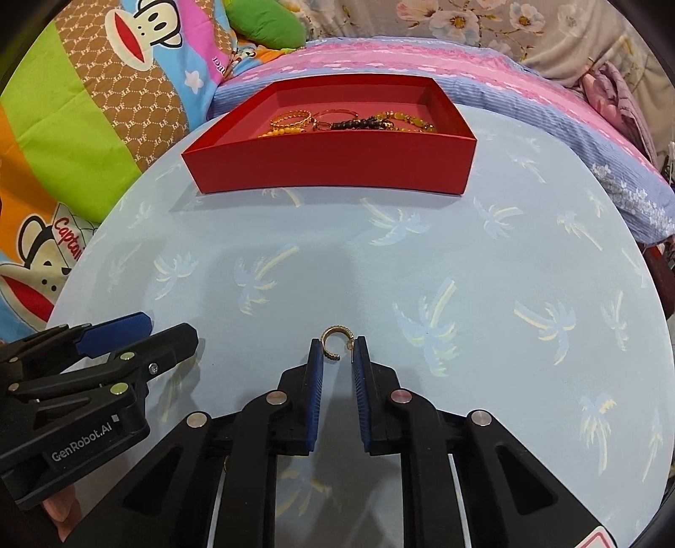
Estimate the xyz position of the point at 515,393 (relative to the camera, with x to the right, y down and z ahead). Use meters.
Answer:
(0.090, 0.056, 0.103)

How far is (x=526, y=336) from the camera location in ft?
0.386

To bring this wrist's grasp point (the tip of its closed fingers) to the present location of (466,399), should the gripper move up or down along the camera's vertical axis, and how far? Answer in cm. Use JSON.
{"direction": "down", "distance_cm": 1.9}

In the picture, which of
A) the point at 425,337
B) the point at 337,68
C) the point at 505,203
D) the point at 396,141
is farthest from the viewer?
the point at 337,68

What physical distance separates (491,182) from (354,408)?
0.211 meters

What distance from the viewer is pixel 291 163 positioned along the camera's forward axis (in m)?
0.184

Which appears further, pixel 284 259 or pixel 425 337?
pixel 284 259

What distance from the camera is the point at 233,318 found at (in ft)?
0.475

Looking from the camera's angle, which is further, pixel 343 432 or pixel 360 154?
pixel 360 154

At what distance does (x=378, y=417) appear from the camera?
72 millimetres

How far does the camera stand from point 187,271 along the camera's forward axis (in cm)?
16.9

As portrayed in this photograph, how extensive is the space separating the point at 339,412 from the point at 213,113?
2.011ft

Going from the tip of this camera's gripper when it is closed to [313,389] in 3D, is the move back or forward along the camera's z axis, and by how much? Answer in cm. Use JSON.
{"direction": "back", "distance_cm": 4.5}

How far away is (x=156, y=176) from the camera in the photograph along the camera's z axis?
27.3cm

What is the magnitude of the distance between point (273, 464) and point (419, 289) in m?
0.116

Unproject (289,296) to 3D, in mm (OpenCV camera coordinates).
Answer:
(-28, 7, 149)

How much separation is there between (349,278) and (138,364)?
0.389 ft

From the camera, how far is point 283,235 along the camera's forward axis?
17.6 cm

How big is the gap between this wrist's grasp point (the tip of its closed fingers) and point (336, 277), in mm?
46

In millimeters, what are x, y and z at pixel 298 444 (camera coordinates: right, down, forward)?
(-11, 45, 63)

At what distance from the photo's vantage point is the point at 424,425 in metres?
0.064

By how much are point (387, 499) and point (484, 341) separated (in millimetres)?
93

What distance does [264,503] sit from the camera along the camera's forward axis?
4.0cm

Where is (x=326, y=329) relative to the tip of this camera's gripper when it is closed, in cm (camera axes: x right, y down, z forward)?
(-0.7, -1.3, 0.5)

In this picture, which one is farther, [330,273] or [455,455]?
[330,273]

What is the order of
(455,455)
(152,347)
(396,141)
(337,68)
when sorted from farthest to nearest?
1. (337,68)
2. (396,141)
3. (152,347)
4. (455,455)

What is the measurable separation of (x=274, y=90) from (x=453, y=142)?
12.43 inches
